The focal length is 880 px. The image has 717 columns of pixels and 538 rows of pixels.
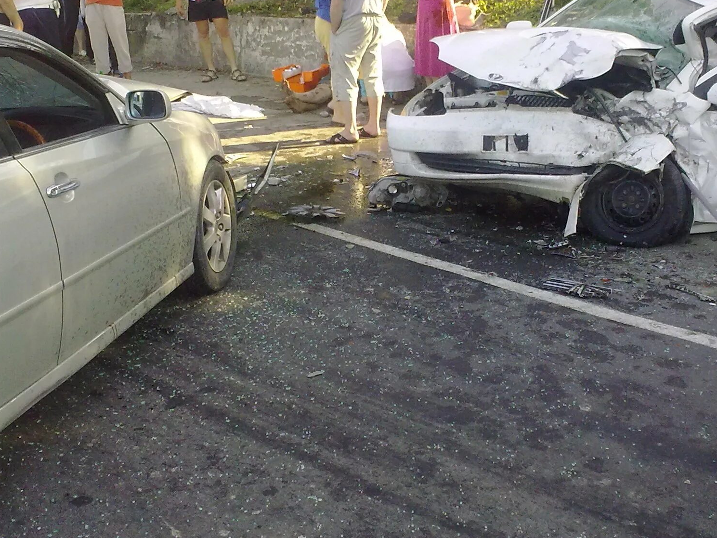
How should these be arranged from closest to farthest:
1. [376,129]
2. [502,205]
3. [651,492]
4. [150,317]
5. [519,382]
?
[651,492] → [519,382] → [150,317] → [502,205] → [376,129]

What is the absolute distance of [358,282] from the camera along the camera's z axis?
4982mm

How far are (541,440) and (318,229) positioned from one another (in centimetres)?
290

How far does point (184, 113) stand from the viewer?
15.5ft

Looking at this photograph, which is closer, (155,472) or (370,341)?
(155,472)

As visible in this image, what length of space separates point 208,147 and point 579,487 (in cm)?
268

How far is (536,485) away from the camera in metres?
3.11

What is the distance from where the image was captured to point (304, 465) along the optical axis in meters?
3.26

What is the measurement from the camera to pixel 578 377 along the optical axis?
12.6 feet

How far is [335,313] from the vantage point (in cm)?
457

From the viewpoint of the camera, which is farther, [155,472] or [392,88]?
[392,88]

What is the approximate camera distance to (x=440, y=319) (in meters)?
4.46

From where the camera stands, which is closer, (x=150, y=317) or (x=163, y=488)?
(x=163, y=488)

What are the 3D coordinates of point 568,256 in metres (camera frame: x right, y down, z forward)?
(1.27, -0.07, 5.27)

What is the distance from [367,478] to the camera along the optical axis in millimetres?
3179

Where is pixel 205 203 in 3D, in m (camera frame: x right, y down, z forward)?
(-0.81, -0.35, 4.66)

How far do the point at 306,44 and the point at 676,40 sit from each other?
6.43 metres

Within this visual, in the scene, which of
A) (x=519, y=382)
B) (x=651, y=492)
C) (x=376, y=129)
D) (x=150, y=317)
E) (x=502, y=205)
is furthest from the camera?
(x=376, y=129)

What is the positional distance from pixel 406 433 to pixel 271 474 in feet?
1.84

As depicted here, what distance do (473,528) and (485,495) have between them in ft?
0.60

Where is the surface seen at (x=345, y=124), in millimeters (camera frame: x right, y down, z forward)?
(-117, -1362, 8221)

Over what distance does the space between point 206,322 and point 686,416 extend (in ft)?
7.64

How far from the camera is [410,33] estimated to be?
10.1 m
